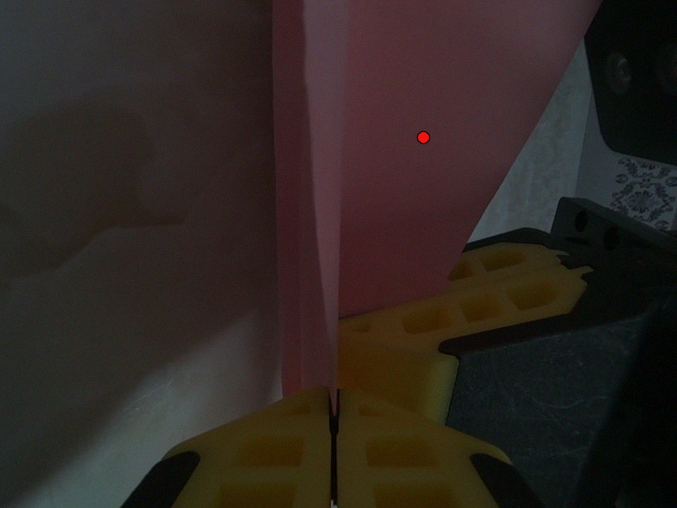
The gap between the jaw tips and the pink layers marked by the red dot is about 2.6 inches.
